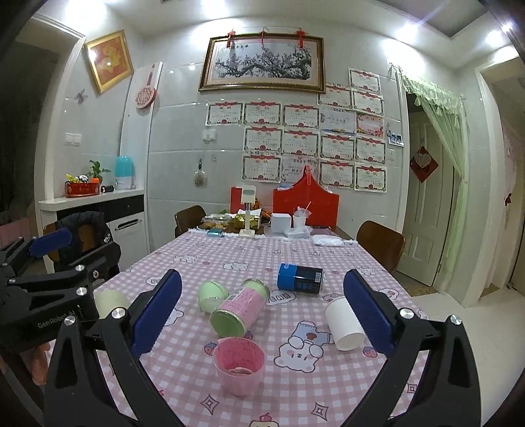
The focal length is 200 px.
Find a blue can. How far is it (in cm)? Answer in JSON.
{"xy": [300, 278], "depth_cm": 46.6}
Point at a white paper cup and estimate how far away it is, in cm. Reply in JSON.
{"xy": [343, 323], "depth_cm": 28.9}
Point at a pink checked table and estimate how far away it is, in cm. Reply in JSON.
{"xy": [229, 253], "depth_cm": 72.4}
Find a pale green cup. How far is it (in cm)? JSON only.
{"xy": [211, 295], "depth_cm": 36.9}
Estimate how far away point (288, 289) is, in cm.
48.7
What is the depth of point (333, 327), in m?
0.305
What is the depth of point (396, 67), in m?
1.140
